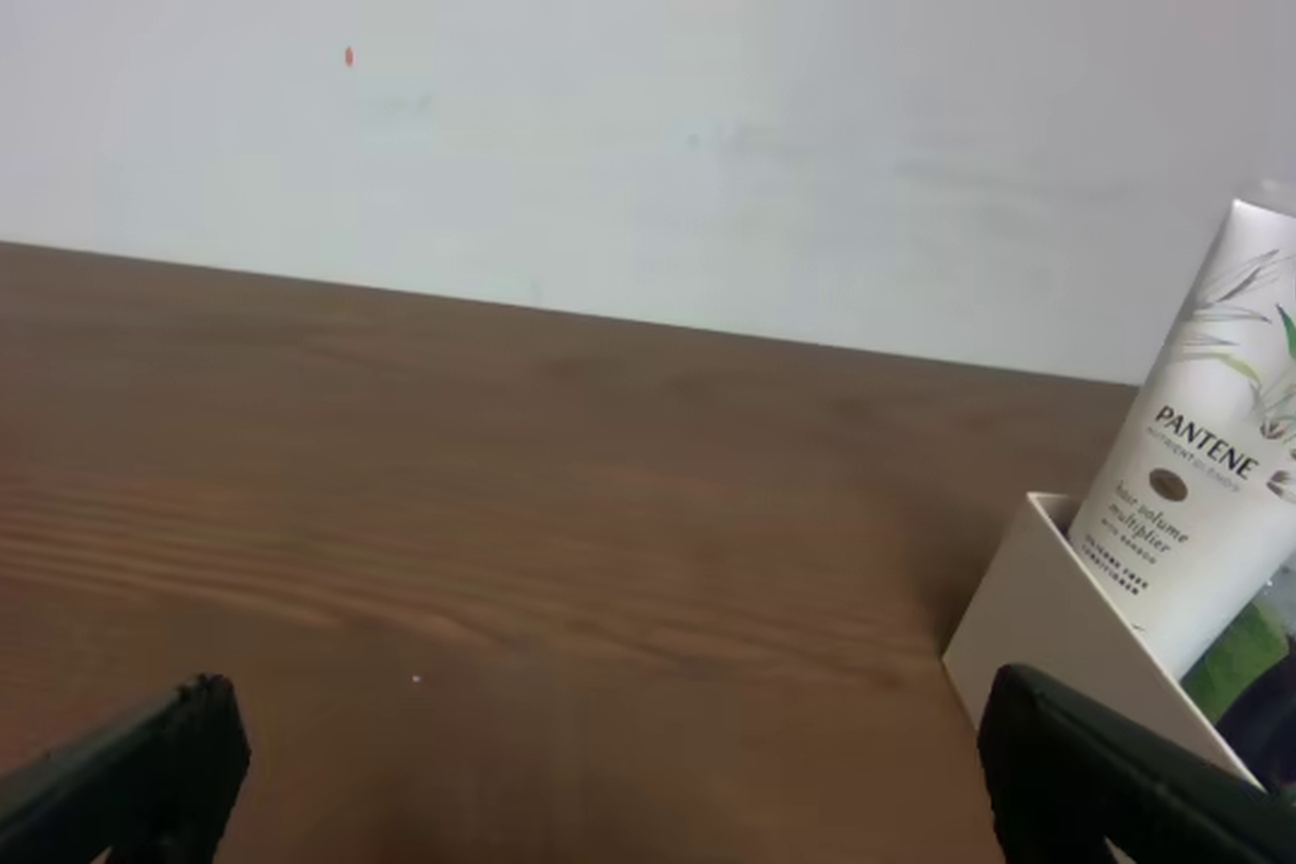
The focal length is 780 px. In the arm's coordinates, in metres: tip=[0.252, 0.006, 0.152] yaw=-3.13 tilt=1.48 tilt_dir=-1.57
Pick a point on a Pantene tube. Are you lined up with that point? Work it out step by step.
Pantene tube: at (1230, 464)
Going straight down, the gripper lands: below the image
Error right in the image ~ 0.185 m
Error up in the image ~ 0.121 m
Image right, in the arm's axes = (cos(yaw), sin(yaw)) = (cos(-3.13), sin(-3.13)) = (-1.000, -0.012)
Image up, in the arm's axes = (-sin(yaw), cos(yaw)) = (0.012, -1.000)
Move = error right * image right + error up * image up = 0.185 * (-1.000, -0.012) + 0.121 * (0.012, -1.000) = (-0.184, -0.123) m
Goal = tip + move = (0.252, 0.006) + (-0.184, -0.123) = (0.068, -0.117) m
Length of the move = sqrt((-0.184)**2 + (-0.123)**2) = 0.221 m
Lined up (within 0.02 m)? 0.221 >= 0.02, so no
